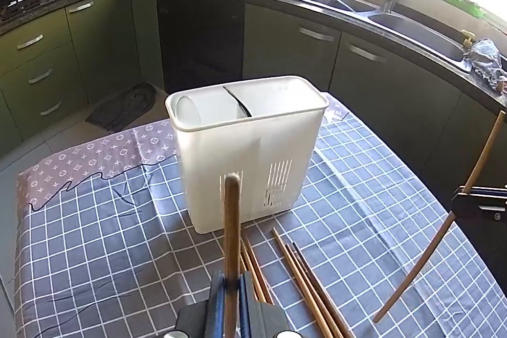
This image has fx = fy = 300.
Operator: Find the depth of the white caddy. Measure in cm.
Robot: about 26.8 cm
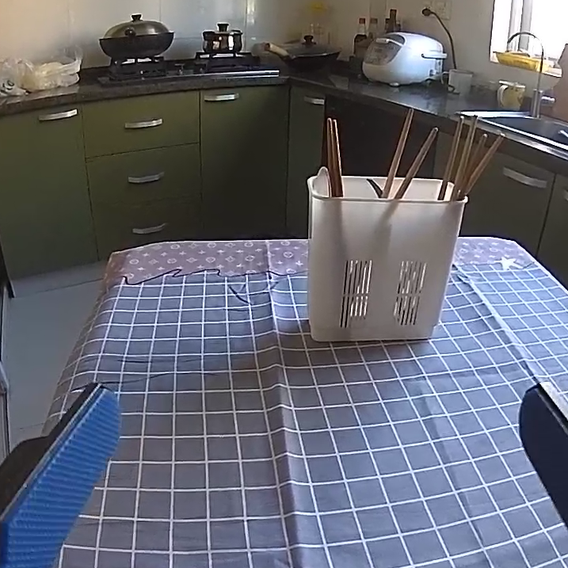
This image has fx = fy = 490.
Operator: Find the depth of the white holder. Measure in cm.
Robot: about 45.3 cm
